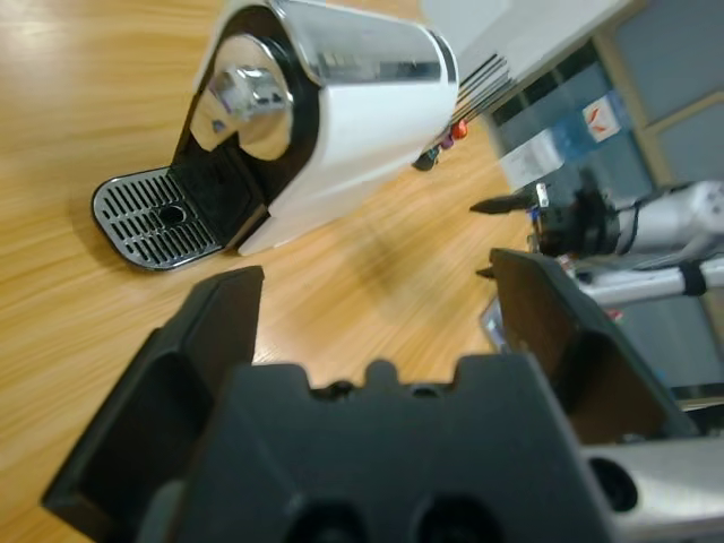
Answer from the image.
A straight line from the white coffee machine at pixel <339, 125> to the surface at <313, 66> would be 3.3 centimeters long.
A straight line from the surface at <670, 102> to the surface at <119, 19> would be 274.1 centimeters long.
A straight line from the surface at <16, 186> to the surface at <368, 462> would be 34.4 centimeters long.
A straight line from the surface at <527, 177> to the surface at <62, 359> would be 251.0 centimeters long.
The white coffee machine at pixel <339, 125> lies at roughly 20.4 centimeters from the camera.
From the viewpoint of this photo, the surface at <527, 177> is 223.6 centimeters away.
